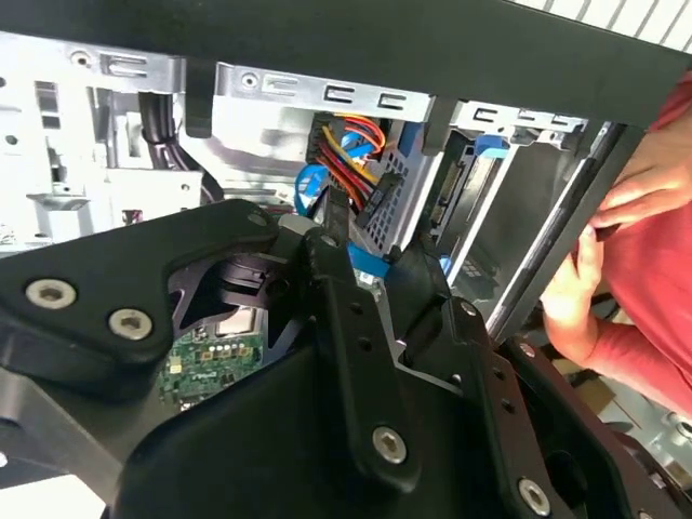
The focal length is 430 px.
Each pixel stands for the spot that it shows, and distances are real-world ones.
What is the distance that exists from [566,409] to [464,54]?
0.416ft

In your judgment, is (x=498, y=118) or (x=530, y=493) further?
(x=498, y=118)

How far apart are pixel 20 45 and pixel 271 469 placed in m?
0.127

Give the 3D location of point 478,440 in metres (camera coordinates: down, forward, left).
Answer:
(0.034, 0.079, -0.025)

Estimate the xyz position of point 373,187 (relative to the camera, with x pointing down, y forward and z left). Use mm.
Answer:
(-28, 172, -12)

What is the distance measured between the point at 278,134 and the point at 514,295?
211 millimetres

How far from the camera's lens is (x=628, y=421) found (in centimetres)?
228.2

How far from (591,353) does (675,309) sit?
0.522ft

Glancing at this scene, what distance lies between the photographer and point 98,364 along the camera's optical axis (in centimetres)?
6.3

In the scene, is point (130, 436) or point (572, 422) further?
point (572, 422)

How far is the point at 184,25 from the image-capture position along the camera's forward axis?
0.400 ft

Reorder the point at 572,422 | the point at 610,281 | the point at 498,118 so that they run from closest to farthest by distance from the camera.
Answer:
1. the point at 572,422
2. the point at 498,118
3. the point at 610,281

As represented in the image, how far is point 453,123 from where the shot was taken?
182 millimetres

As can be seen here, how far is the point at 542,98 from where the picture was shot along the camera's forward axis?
0.604ft

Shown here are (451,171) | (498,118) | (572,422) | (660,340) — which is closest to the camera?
(572,422)

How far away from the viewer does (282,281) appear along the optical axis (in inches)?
4.60

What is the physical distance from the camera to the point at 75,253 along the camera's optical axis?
2.96 inches

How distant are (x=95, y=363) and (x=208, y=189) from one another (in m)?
0.155

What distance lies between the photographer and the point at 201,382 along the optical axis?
456 millimetres

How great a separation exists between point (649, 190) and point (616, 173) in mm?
279

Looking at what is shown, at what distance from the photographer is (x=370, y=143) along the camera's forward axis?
25.5 cm

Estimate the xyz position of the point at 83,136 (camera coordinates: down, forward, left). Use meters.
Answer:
(-0.039, 0.140, 0.086)
